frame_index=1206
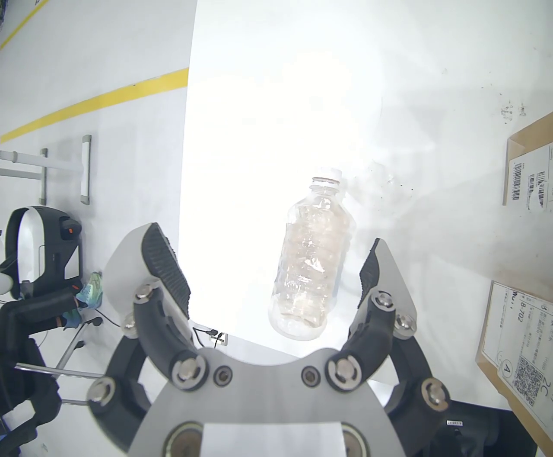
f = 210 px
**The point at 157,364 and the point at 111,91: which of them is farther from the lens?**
point at 111,91

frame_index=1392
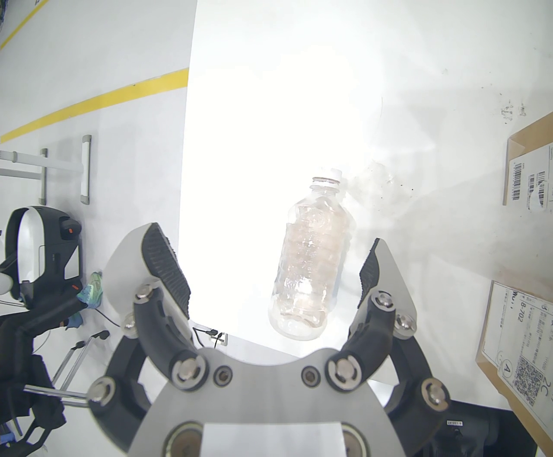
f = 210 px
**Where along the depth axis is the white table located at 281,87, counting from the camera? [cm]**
26.6

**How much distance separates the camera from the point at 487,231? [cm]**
19.6

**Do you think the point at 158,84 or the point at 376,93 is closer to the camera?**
point at 376,93

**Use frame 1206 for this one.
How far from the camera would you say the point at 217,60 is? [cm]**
29.8

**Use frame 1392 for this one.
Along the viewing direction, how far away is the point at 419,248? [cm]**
22.0

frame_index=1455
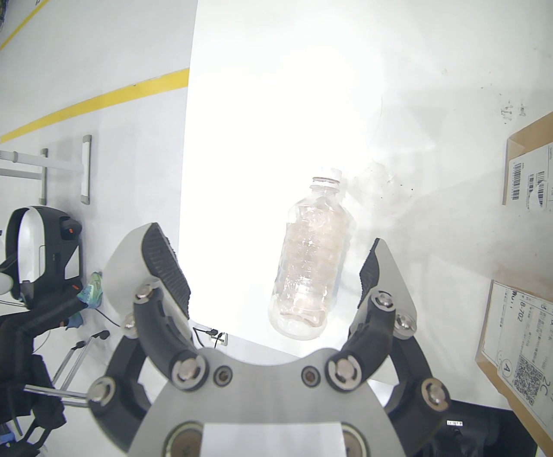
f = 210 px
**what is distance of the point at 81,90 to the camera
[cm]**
140.4

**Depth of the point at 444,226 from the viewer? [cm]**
21.1

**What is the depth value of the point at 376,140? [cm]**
23.0

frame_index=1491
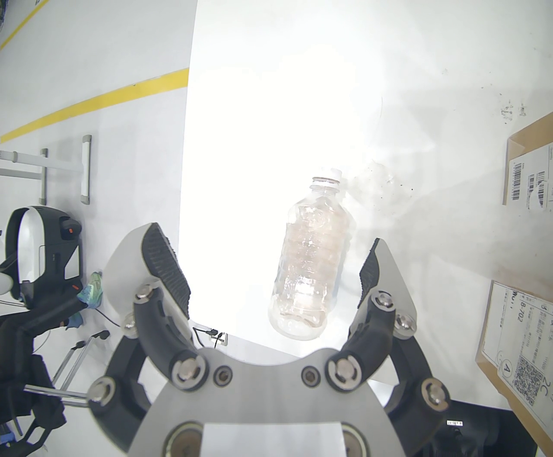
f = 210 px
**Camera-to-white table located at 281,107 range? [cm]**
26.8

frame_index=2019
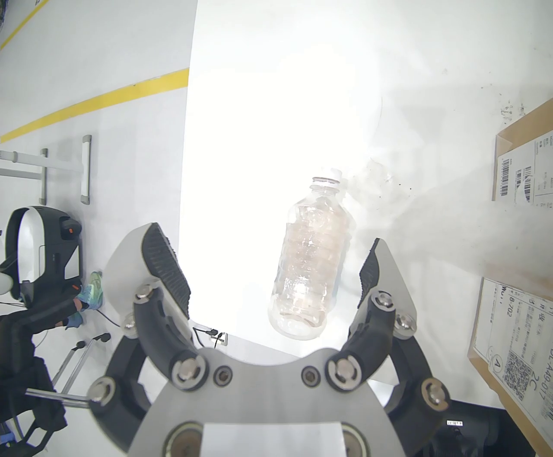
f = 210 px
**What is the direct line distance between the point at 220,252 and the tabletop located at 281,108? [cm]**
21.7

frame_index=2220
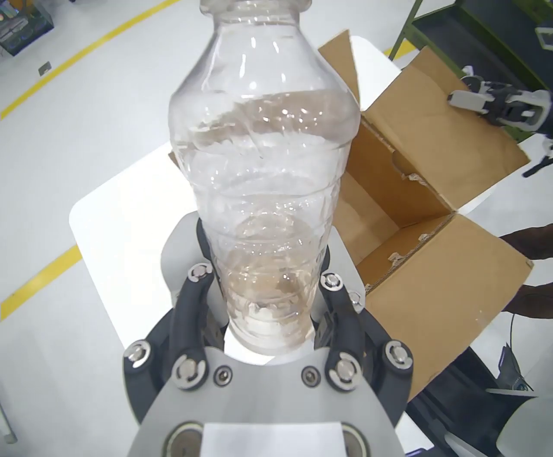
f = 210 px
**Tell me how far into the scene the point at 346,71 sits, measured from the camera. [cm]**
30.4

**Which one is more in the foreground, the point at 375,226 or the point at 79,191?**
point at 375,226

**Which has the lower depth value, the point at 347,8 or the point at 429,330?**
point at 429,330

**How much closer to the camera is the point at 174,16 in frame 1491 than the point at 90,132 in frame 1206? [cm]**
27.4

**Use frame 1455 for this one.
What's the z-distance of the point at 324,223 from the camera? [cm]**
20.9

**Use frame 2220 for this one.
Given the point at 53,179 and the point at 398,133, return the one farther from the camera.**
point at 53,179

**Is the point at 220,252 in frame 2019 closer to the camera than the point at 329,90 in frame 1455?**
no

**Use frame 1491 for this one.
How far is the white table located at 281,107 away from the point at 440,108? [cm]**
18.0

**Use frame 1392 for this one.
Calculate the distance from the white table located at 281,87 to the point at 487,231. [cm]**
28.9

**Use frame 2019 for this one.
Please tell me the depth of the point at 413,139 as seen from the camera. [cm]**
21.7

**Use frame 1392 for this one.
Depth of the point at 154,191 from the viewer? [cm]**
116.1

